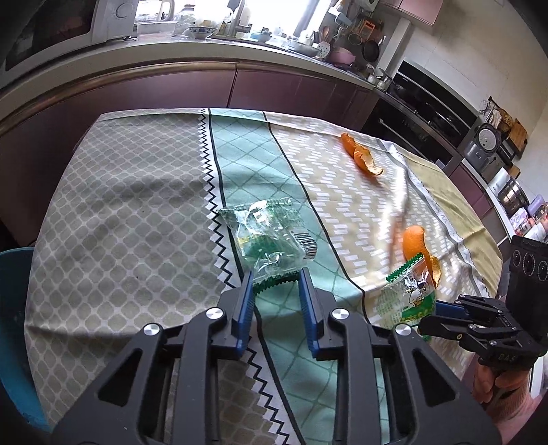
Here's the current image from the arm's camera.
What is the depth value of the patterned cloth at (136, 223)?
a. 128 millimetres
b. 216 millimetres
a

From where the camera sits, does the point at (359, 108) lie nearer than the point at (310, 331)?
a. Yes
b. No
b

Need to know if the point at (152, 130) is further from the camera than the point at (194, 277).
a. Yes
b. No
a

